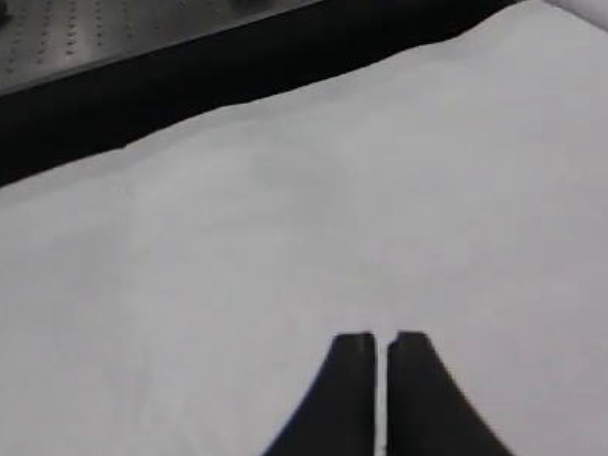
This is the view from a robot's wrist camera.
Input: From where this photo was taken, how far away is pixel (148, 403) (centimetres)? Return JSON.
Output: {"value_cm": 38.3}
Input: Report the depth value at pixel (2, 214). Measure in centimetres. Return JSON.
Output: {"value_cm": 58.2}
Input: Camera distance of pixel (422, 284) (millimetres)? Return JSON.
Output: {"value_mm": 401}
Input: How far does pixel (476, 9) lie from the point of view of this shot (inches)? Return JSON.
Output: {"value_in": 25.1}
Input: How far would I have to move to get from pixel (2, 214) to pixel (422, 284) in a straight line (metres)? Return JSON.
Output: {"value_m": 0.340}
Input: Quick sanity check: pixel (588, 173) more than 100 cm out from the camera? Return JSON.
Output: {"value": false}
